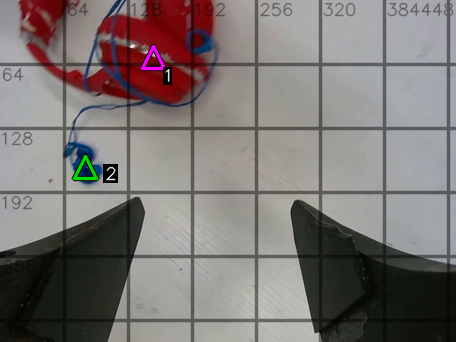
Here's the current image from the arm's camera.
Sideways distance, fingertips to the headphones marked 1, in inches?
About 2 inches left.
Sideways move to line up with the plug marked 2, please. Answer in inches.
From here, 5 inches left.
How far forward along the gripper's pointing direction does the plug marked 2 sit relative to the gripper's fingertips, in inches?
That'd be 4 inches.
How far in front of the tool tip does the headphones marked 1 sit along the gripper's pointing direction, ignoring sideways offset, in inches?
It's 5 inches.
